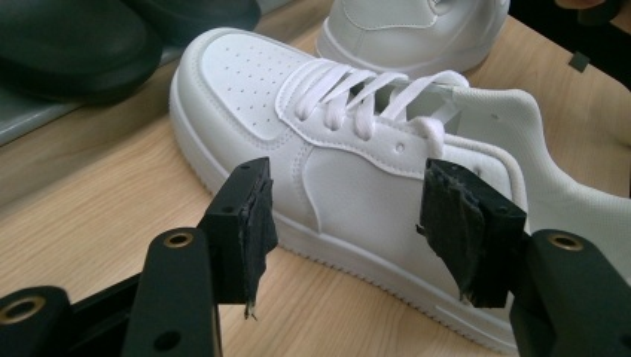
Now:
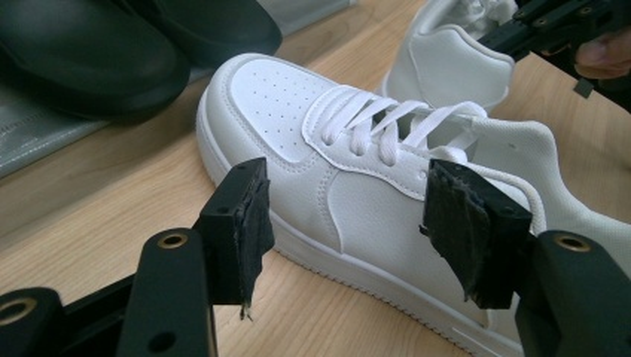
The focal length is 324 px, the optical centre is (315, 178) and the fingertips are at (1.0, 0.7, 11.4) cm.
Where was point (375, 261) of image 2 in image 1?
[355, 240]
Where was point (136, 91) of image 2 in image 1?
[104, 70]
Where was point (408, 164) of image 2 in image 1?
[384, 137]
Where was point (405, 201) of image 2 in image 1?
[382, 177]
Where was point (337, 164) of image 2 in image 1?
[311, 140]
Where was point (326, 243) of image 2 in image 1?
[303, 222]
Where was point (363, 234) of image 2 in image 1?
[341, 212]
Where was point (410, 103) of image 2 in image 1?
[388, 74]
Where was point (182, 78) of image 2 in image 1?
[154, 56]
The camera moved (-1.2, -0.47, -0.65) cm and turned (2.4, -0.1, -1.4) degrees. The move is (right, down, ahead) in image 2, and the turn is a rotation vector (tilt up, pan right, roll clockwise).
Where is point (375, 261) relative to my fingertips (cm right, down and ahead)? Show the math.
Same point in image 1: (355, 240)
Lens distortion: small
With the camera's turn undone = (355, 240) rotated by (-2.4, 0.1, 1.4) degrees = (354, 255)
Shift in x = 354 − 375 = -21 px
Pixels from centre = 354 − 315 = 39 px
Depth = (focal length × move right − pixels from centre × move ahead) / shift = (324 × (-1.2) − 39 × (-0.65)) / (-21) = (-388.8 − (-25.35)) / (-21) = -363.45 / (-21) = 17.3 cm
Right of the camera = (x − centre x) × depth / focal length = (375 − 315) × 17.3 / 324 = 3.2 cm
Down from the camera = (y − centre y) × depth / focal length = (261 − 178) × 17.3 / 324 = 4.4 cm
From the fingertips = (right, down, depth) − fingertips = (3.2, 4.4, 17.3) − (1.0, 0.7, 11.4) = (2.2, 3.7, 5.9) cm
Between the fingers? no
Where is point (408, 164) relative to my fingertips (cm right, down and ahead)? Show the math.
Same point in image 1: (384, 137)
Lens distortion: small
With the camera's turn undone = (384, 137) rotated by (-2.4, 0.1, 1.4) degrees = (385, 152)
Shift in x = 385 − 408 = -23 px
Pixels from centre = 385 − 315 = 70 px
Depth = (focal length × move right − pixels from centre × move ahead) / shift = (324 × (-1.2) − 70 × (-0.65)) / (-23) = (-388.8 − (-45.5)) / (-23) = -343.3 / (-23) = 14.9 cm
Right of the camera = (x − centre x) × depth / focal length = (408 − 315) × 14.9 / 324 = 4.3 cm
Down from the camera = (y − centre y) × depth / focal length = (164 − 178) × 14.9 / 324 = -0.6 cm
From the fingertips = (right, down, depth) − fingertips = (4.3, -0.6, 14.9) − (1.0, 0.7, 11.4) = (3.3, -1.3, 3.5) cm
Between the fingers? no
